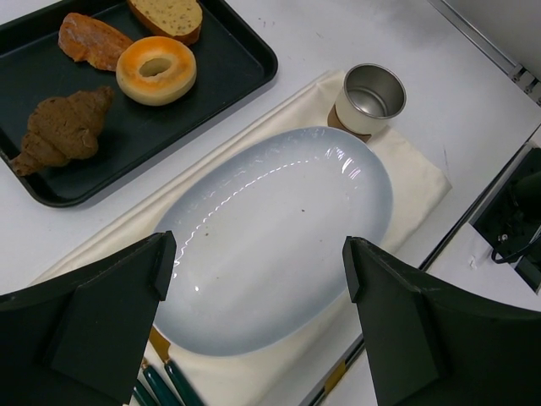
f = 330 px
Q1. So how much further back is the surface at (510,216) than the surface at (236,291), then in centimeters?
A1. 10.1 centimeters

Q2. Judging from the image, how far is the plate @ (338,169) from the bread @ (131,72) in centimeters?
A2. 27.6 centimeters

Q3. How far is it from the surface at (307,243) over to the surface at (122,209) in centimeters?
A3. 21.4 centimeters

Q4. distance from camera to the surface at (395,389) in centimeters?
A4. 9.6 centimeters

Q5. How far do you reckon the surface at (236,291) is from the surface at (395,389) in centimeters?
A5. 27.7 centimeters

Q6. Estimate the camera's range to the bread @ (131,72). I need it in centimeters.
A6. 38.6 centimeters

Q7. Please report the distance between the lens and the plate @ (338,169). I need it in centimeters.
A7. 42.6 centimeters

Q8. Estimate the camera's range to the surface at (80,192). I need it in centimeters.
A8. 36.8 centimeters

